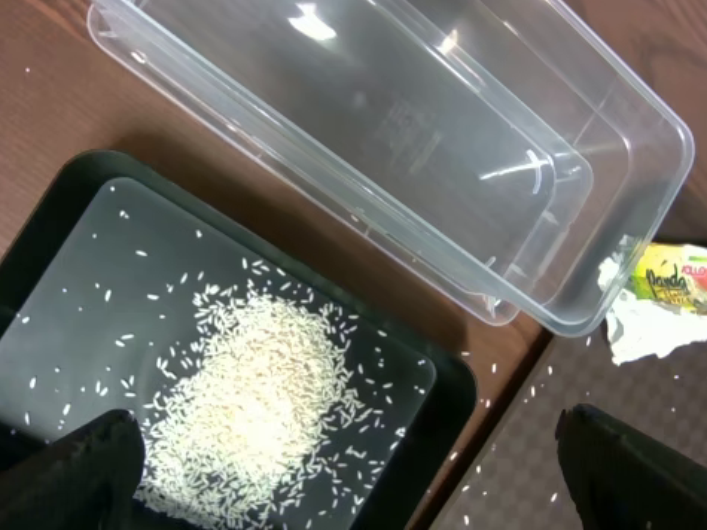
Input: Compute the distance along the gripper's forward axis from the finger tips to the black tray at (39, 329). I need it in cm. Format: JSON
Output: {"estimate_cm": 15.6}
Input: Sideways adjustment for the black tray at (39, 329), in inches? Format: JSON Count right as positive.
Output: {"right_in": -6.8}
